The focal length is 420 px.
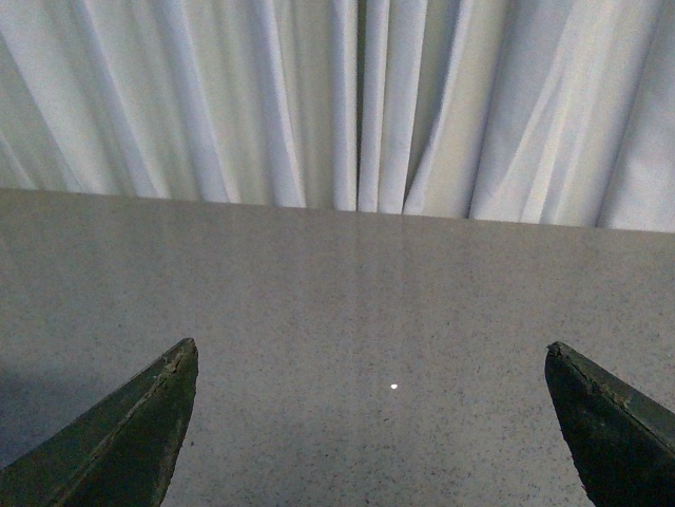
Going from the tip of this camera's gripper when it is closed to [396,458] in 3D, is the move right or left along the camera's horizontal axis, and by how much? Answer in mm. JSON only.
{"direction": "right", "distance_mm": 37}

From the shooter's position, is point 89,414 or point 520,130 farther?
point 520,130

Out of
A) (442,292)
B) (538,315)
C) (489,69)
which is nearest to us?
(538,315)

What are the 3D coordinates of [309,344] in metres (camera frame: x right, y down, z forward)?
(-0.029, 0.088, 0.430)

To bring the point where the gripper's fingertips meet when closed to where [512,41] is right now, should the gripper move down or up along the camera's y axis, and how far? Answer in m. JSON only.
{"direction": "up", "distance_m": 0.280}

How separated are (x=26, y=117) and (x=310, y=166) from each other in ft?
1.663

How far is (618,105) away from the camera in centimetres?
52.9

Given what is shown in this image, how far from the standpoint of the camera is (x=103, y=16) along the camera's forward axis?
0.594 meters

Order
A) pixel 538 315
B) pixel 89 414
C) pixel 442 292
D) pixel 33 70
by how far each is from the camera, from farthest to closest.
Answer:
pixel 33 70, pixel 442 292, pixel 538 315, pixel 89 414

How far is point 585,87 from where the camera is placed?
1.677ft

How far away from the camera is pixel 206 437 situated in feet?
1.123

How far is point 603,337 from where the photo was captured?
1.390 ft

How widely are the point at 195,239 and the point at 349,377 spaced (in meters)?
0.350

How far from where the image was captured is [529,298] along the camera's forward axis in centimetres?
48.2

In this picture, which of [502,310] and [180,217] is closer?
[502,310]

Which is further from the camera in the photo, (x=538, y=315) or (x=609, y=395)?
(x=538, y=315)

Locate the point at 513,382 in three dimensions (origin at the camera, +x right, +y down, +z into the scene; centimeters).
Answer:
(15.9, 11.3, 38.0)

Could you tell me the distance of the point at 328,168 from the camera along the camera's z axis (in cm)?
66.7

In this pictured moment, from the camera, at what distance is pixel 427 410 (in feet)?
1.173

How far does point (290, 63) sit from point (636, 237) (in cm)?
54.4

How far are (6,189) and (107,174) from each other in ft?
0.690

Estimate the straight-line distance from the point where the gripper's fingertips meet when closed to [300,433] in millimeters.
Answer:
274

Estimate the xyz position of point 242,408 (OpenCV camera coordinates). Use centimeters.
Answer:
(-8.4, 13.1, 36.6)

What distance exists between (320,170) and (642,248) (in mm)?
473

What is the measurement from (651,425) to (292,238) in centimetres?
56.3

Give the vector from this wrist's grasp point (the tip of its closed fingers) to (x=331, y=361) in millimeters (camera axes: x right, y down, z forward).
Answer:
(-14, 78, 309)

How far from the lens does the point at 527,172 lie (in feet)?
1.879
